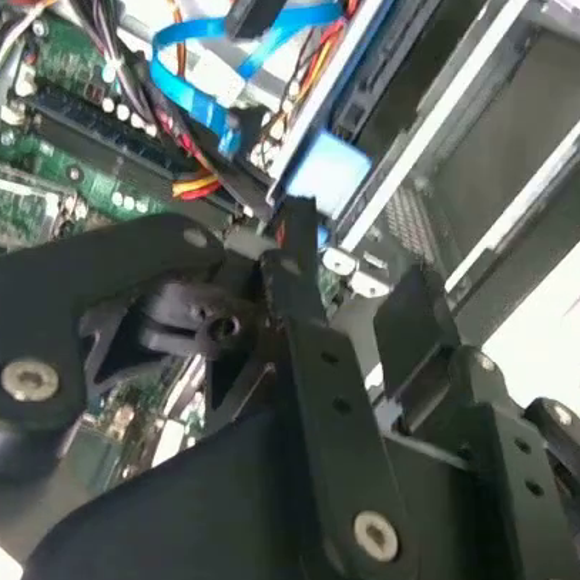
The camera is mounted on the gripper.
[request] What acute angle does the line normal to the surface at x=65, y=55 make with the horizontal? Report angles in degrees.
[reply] 86
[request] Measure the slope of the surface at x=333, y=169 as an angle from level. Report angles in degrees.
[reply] 7
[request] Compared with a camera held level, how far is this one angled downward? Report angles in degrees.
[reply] 59
